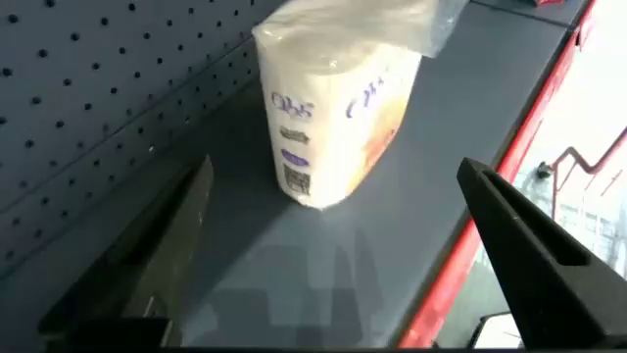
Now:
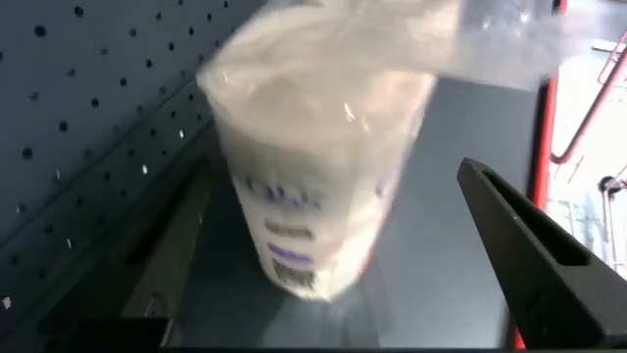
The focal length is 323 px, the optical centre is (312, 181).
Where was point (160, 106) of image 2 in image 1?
[222, 57]
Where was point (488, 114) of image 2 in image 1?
[484, 98]
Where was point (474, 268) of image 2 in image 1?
[434, 206]
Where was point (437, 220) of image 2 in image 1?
[415, 169]
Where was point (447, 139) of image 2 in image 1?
[441, 113]
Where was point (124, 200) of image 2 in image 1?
[188, 124]
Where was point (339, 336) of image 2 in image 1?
[324, 232]
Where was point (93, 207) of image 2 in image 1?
[167, 123]
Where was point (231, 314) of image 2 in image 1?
[253, 208]
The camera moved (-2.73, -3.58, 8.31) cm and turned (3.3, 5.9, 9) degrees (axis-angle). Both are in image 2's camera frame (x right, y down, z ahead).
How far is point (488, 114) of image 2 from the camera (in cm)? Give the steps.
In image 1: (484, 98)
Lens distortion: small
Corrected for the turn = (484, 98) rotated by (-3.3, -5.9, -9) degrees = (429, 99)
Shift in x = 429 - 488 = -59 px
Pixels from centre = 429 - 312 = 117 px
Depth = (focal length · move right - pixels from centre · move ahead) / shift = (323 · (-2.73) - 117 · 8.31) / (-59) = (-881.79 - 972.27) / (-59) = -1854.06 / (-59) = 31.4 cm
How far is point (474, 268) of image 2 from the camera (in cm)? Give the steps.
In image 1: (434, 206)
Lens distortion: small
Corrected for the turn = (434, 206) rotated by (-3.3, -5.9, -9) degrees = (402, 207)
Shift in x = 402 - 474 = -72 px
Pixels from centre = 402 - 312 = 90 px
Depth = (focal length · move right - pixels from centre · move ahead) / shift = (323 · (-2.73) - 90 · 8.31) / (-72) = (-881.79 - 747.9) / (-72) = -1629.69 / (-72) = 22.6 cm
